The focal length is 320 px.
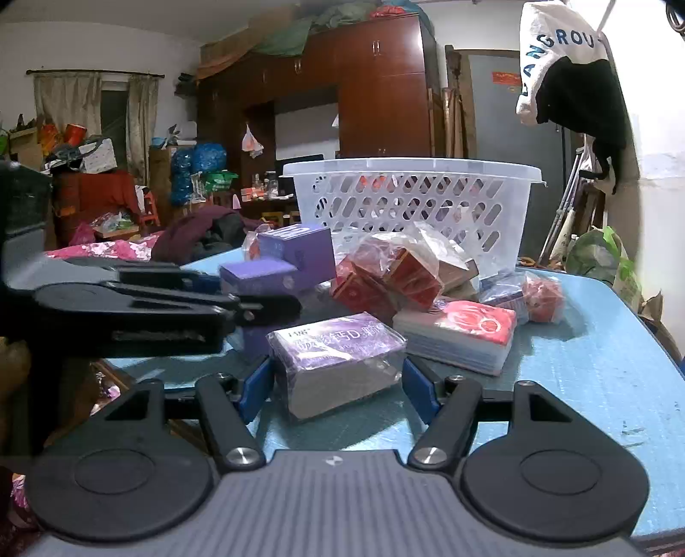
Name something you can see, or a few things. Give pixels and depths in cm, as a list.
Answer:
- wrapped purple box (338, 360): 12.2 cm

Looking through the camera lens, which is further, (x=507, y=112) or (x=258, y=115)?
(x=258, y=115)

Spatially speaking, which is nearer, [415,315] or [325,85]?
[415,315]

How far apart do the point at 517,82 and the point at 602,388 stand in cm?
276.4

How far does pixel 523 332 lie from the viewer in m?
0.220

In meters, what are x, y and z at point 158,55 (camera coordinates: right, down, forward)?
(-2.287, -2.907, 2.721)

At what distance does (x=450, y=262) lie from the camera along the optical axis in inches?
8.45

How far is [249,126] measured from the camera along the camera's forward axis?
9.708ft

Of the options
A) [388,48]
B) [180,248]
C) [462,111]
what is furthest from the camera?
[462,111]

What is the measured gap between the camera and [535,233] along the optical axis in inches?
87.77

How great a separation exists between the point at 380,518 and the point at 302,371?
0.249 feet

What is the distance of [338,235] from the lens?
343 mm

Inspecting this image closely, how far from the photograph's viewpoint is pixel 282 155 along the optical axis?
331.1 cm

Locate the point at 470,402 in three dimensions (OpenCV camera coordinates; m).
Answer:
(0.036, 0.032, 0.079)

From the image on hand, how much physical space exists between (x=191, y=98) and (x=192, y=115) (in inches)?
9.92

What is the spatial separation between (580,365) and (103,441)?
249 mm

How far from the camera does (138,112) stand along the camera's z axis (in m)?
2.817

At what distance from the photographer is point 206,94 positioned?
299.1 centimetres
